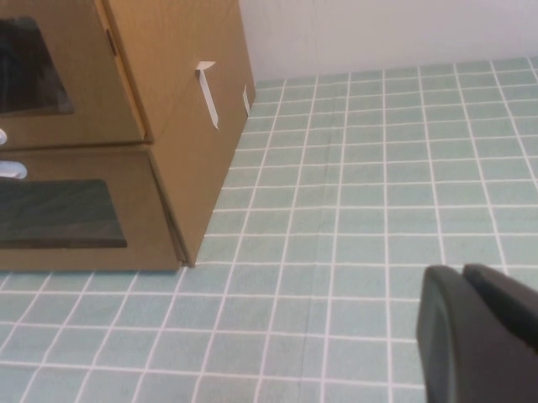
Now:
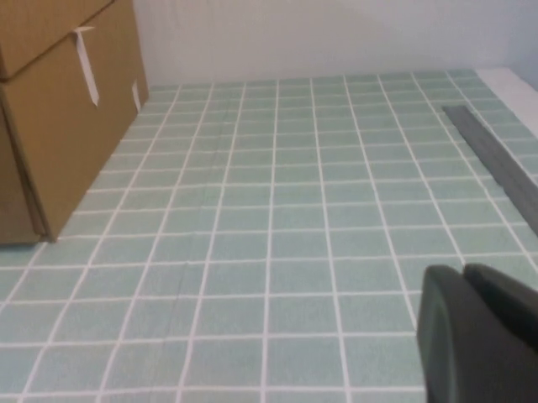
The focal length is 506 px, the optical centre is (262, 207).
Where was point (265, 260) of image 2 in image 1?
[384, 299]
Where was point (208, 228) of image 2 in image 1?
[328, 259]
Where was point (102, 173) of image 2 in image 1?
[223, 190]
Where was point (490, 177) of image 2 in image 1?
out of view
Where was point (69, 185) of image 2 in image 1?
[200, 213]
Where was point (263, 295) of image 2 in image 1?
[385, 340]
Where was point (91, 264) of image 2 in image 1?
[227, 294]
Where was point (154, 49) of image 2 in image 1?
[259, 46]
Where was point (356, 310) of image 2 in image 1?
hidden
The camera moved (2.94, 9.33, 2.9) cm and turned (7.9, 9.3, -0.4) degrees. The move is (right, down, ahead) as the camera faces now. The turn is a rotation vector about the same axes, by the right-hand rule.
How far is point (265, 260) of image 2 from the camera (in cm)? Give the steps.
Same point in image 1: (384, 299)
Lens distortion: small
Corrected for the turn = (384, 299) rotated by (-7.9, -9.3, 0.4) degrees = (301, 371)
Parallax in y = 371 - 260 = 111 px
Pixels from centre = 371 - 207 = 164 px
Depth = (focal length × move down - pixels from centre × move ahead) / parallax = (506 × 9.33 - 164 × 2.9) / 111 = (4720.98 - 475.6) / 111 = 4245.38 / 111 = 38.2 cm
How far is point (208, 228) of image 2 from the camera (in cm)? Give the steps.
Same point in image 1: (328, 259)
Lens distortion: small
Corrected for the turn = (328, 259) rotated by (-7.9, -9.3, 0.4) degrees = (245, 331)
Parallax in y = 331 - 228 = 103 px
Pixels from centre = 331 - 207 = 124 px
Depth = (focal length × move down - pixels from centre × move ahead) / parallax = (506 × 9.33 - 124 × 2.9) / 103 = (4720.98 - 359.6) / 103 = 4361.38 / 103 = 42.3 cm
